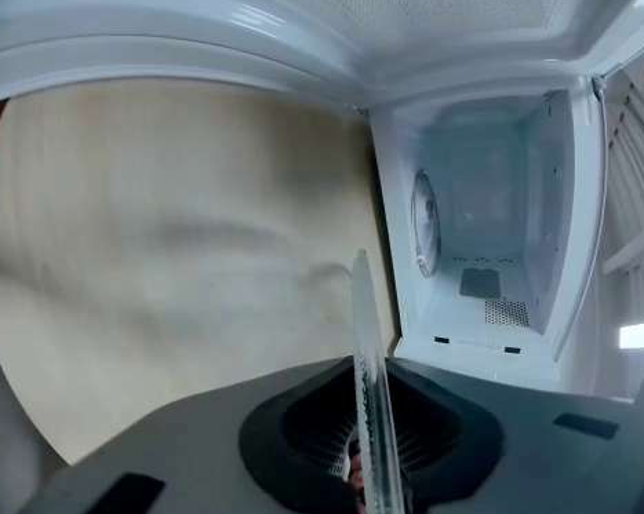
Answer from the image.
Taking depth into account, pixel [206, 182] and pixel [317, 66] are 3.9 inches apart.
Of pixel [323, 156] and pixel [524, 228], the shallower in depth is pixel [323, 156].
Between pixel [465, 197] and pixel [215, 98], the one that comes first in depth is pixel [215, 98].
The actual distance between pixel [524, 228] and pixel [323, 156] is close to 17.1 inches.
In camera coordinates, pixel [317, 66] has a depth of 4.3 inches.
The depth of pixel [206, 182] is 4.6 inches.
